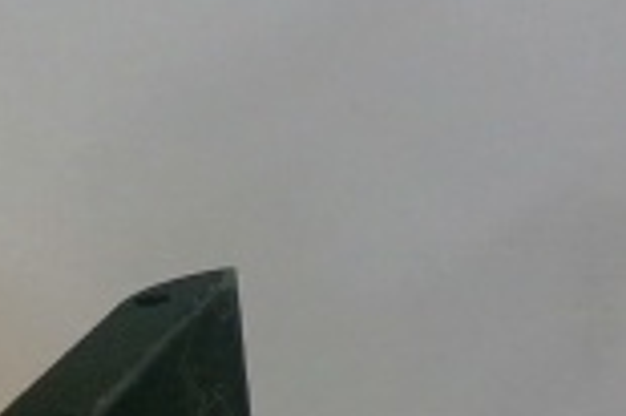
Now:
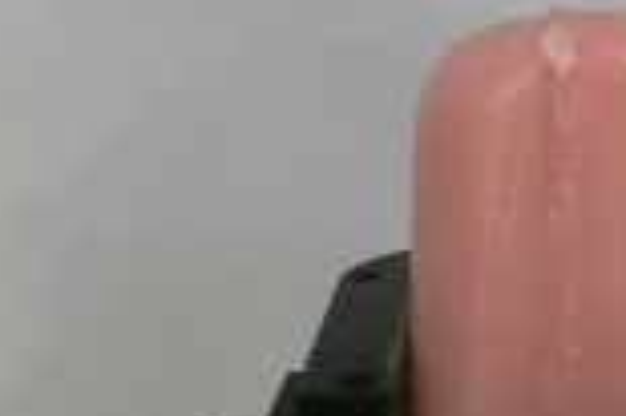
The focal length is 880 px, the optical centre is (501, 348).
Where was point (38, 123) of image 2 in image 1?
[264, 125]
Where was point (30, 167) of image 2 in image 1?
[257, 158]
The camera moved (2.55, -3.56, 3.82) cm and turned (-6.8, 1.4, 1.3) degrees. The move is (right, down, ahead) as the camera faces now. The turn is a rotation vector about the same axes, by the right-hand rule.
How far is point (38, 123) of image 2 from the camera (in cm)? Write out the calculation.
In image 1: (264, 125)
Lens distortion: small
Corrected for the turn = (264, 125) rotated by (6.8, -1.4, -1.3) degrees = (225, 14)
Shift in x = 225 - 38 = 187 px
Pixels from centre = 225 - 501 = -276 px
Depth = (focal length × move right - pixels from centre × move ahead) / shift = (880 × 2.55 - (-276) × 3.82) / 187 = (2244 - (-1054.32)) / 187 = 3298.32 / 187 = 17.6 cm
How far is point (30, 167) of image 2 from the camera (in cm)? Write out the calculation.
In image 1: (257, 158)
Lens distortion: small
Corrected for the turn = (257, 158) rotated by (6.8, -1.4, -1.3) degrees = (219, 50)
Shift in x = 219 - 30 = 189 px
Pixels from centre = 219 - 501 = -282 px
Depth = (focal length × move right - pixels from centre × move ahead) / shift = (880 × 2.55 - (-282) × 3.82) / 189 = (2244 - (-1077.24)) / 189 = 3321.24 / 189 = 17.6 cm
